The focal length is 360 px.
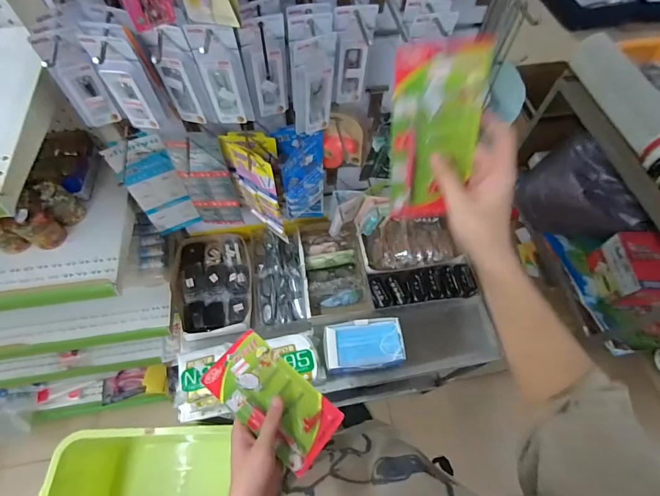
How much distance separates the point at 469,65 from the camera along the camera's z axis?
359mm

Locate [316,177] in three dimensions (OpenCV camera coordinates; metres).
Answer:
(-0.028, -0.147, 0.752)

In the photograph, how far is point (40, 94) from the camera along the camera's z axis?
508 mm

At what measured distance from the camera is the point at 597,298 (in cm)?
166.7

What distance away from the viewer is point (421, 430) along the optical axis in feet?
4.939

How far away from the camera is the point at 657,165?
46.12 inches

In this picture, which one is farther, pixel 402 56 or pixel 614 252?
pixel 614 252

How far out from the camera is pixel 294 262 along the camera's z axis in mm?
995

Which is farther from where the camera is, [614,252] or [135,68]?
[614,252]

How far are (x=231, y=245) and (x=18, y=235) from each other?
459mm

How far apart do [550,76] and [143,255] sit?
1.745 m

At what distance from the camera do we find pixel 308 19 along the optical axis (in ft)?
1.533

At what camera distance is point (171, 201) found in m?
0.794

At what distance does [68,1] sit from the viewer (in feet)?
1.532

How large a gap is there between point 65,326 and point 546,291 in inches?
76.82

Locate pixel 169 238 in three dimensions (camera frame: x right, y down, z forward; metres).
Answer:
(-0.480, -0.027, 1.068)

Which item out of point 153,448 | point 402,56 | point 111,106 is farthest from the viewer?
point 153,448

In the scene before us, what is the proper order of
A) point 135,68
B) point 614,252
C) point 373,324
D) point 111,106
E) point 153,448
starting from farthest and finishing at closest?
point 614,252 > point 153,448 > point 373,324 > point 111,106 > point 135,68

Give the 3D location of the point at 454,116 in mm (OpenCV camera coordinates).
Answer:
(136, -143, 391)

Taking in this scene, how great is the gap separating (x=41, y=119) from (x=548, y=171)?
72.96 inches

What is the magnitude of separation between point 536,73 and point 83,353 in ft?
6.867

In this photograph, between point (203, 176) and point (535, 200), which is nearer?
point (203, 176)

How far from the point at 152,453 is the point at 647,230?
6.815 ft
